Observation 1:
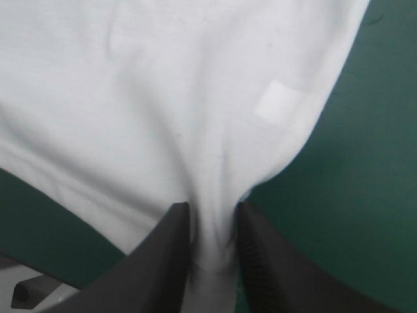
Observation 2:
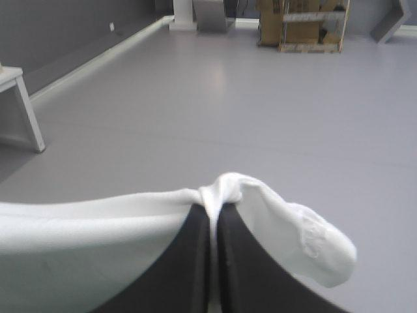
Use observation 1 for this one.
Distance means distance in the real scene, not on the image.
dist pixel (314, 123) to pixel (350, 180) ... 1.5 inches
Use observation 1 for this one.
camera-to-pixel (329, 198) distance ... 7.0 inches
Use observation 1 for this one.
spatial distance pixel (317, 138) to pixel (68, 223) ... 6.4 inches
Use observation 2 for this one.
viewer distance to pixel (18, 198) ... 74.4 inches
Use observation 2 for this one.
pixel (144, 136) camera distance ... 96.4 inches
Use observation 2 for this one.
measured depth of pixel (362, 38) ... 184.5 inches
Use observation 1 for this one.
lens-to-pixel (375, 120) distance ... 6.5 inches
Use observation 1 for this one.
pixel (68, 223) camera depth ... 8.2 inches
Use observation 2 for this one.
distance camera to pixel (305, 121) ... 101.7 inches
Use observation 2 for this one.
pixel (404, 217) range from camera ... 64.7 inches
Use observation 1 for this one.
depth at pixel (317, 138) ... 6.8 inches
